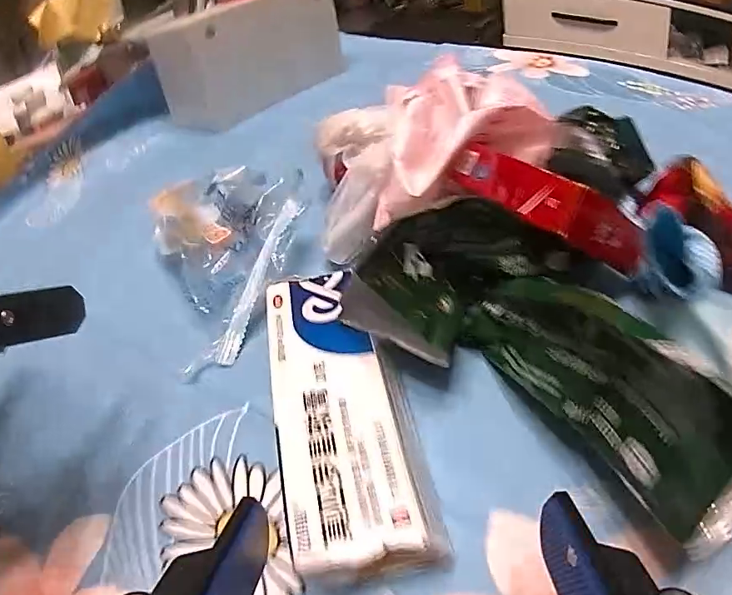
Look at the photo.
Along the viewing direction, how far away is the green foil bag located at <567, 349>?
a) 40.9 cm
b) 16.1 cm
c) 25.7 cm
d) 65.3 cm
b
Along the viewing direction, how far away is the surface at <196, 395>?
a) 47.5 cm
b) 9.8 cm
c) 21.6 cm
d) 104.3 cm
c
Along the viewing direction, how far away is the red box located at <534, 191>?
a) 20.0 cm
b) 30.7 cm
a
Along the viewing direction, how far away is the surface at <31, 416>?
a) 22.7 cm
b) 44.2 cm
a
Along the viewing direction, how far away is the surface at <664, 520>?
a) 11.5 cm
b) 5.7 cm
a
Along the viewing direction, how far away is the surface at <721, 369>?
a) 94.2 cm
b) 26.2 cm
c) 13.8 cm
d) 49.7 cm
c
